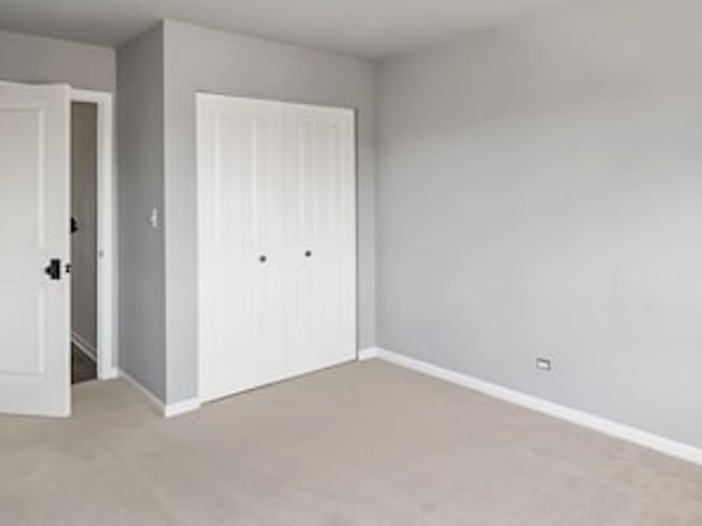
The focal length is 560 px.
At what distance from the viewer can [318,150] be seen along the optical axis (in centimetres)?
450

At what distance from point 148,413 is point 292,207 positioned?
63.6 inches

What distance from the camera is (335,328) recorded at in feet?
15.7

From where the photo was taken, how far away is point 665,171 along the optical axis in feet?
8.57

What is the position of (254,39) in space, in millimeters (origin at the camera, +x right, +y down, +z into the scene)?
(-632, -1636, 4130)

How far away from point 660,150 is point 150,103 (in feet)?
10.8

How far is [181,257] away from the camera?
4.06m

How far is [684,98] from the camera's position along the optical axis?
97.3 inches

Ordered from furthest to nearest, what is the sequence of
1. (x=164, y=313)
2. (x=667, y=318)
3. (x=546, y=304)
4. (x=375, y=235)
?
(x=375, y=235) → (x=164, y=313) → (x=546, y=304) → (x=667, y=318)

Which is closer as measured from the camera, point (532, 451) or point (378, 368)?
point (532, 451)

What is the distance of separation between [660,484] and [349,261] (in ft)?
9.47

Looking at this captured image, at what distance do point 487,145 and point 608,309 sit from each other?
4.54 feet

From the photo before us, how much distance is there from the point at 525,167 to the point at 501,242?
55cm

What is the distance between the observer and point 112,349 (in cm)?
497

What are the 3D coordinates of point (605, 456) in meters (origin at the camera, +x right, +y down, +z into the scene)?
(1.37, 1.02, 2.87)

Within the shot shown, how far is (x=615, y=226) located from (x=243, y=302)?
2.65 meters

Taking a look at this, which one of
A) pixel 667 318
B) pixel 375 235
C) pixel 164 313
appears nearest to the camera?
pixel 667 318

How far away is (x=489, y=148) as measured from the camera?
367 cm

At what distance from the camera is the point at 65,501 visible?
3.11 meters

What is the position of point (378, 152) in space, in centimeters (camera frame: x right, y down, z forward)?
(28, -96, 476)

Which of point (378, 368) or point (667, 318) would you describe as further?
point (378, 368)

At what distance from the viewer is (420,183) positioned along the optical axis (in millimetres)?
4329

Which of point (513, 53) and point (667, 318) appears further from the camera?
point (513, 53)
